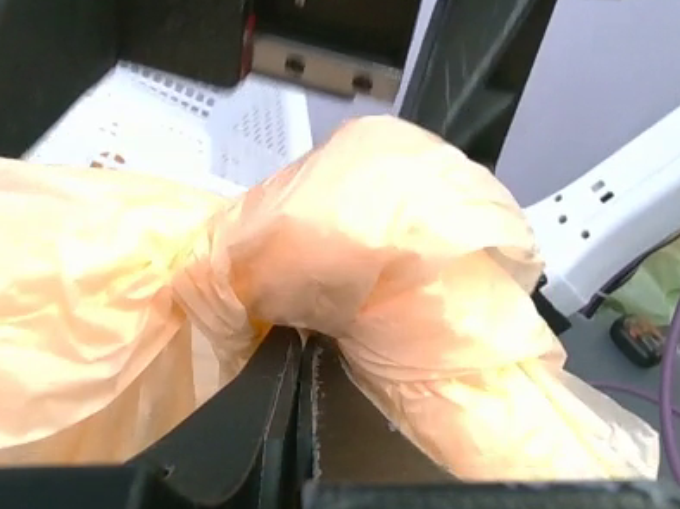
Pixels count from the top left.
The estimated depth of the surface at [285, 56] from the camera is 19 cm.
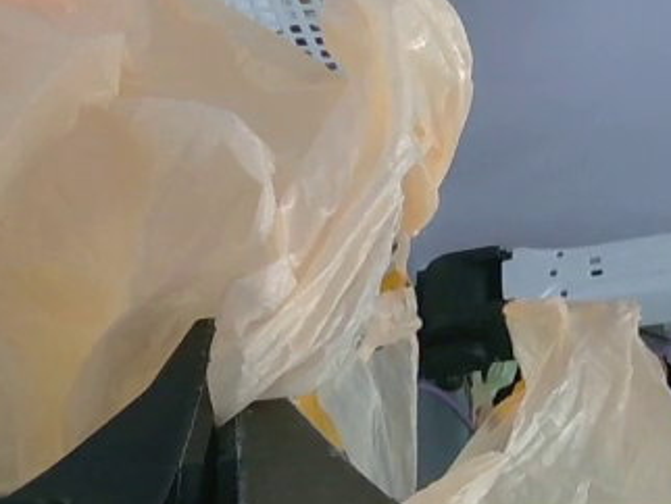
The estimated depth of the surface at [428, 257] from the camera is 102 cm.
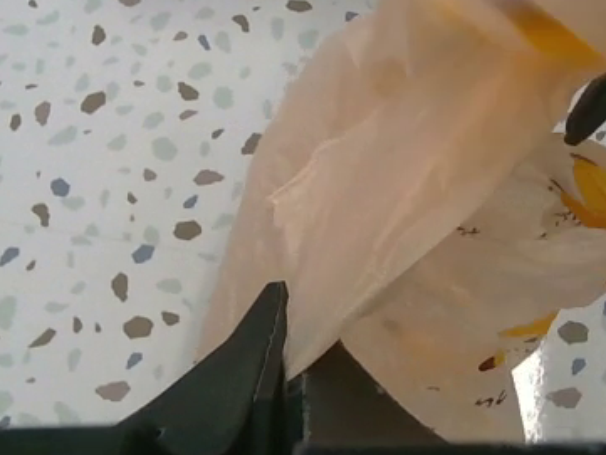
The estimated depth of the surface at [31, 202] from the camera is 46 cm.
